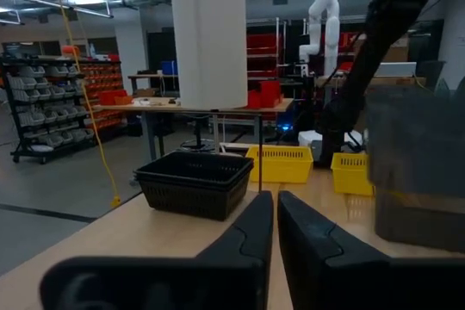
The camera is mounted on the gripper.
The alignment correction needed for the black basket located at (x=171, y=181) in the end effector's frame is 5.9 in left and 5.6 in down.
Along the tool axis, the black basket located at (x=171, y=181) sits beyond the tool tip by 13.0 in.
